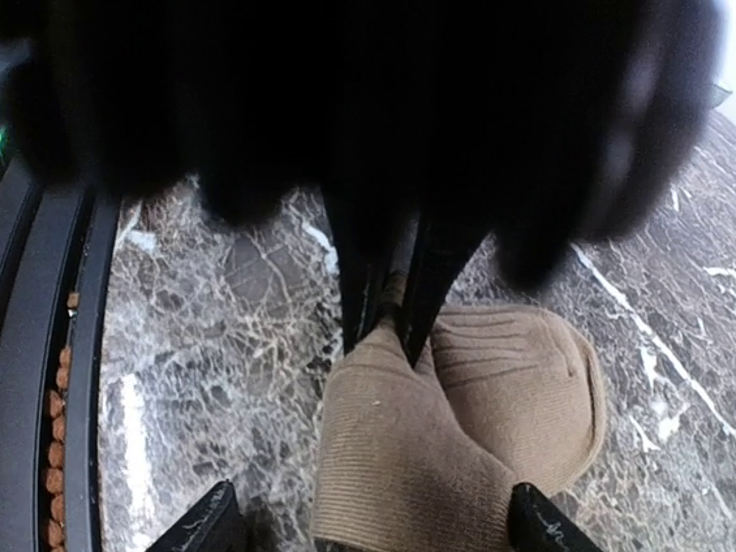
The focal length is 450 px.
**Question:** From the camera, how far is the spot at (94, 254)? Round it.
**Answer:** ~15 centimetres

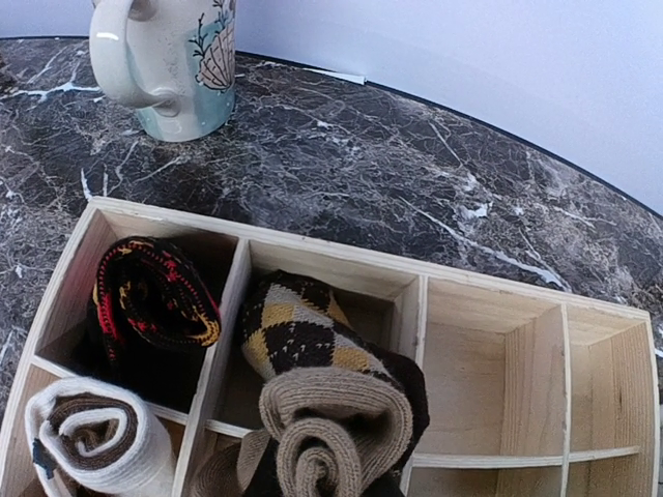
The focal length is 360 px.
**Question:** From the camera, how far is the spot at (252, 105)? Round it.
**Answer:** ~26 centimetres

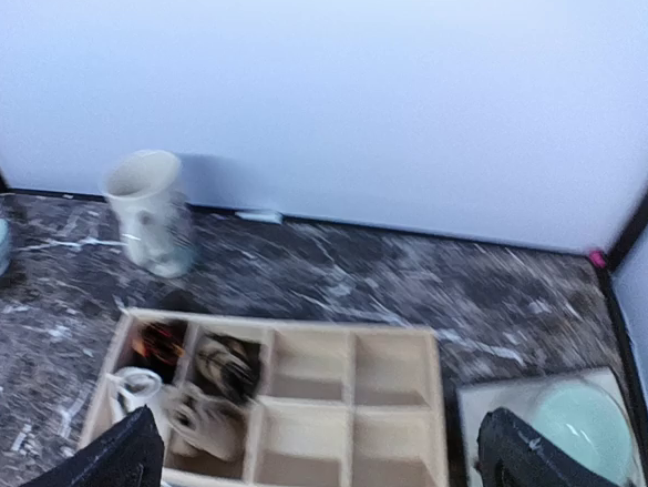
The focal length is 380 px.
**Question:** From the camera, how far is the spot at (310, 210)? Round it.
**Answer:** ~55 centimetres

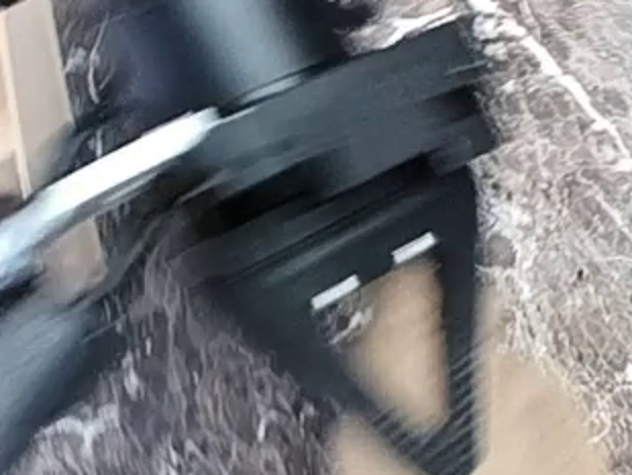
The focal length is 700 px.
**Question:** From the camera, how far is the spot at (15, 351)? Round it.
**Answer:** ~13 centimetres

